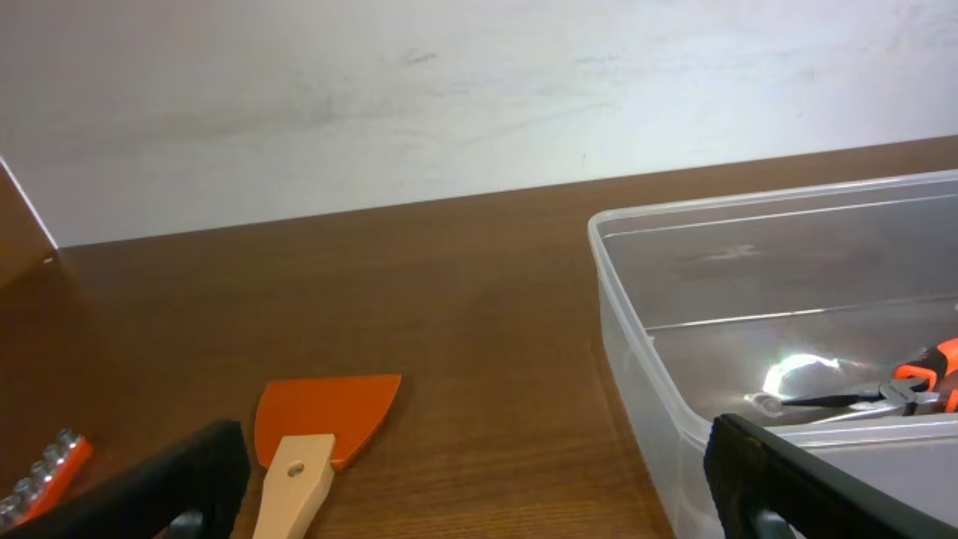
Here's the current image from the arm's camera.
From the camera's view, which way, right or left, would the screwed cream handle need to slide to meet the gripper?
Answer: right
For a narrow frame that holds only half the photo, right or left, which half should go in so the scraper is excluded?
Answer: right
